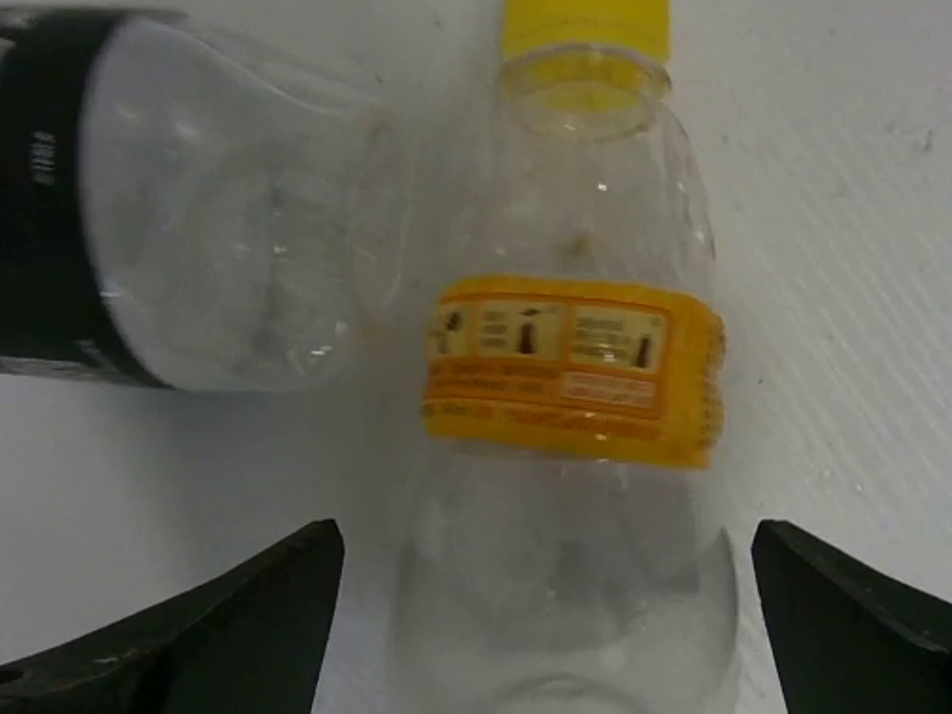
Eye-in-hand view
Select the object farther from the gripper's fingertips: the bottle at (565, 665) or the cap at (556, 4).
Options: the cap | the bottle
the cap
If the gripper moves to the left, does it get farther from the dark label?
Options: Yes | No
No
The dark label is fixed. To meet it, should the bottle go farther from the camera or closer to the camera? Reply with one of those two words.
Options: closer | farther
closer
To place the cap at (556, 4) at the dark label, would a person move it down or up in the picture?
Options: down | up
down
